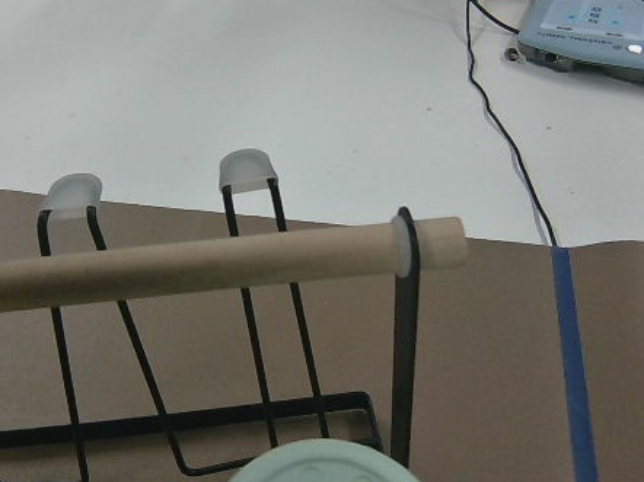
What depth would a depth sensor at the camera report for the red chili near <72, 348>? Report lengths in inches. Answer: Red chili not visible.
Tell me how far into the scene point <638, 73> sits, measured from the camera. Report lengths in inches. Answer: 29.3 inches.
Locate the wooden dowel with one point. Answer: <104, 277>
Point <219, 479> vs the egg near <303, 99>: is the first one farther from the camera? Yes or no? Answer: Not visible.
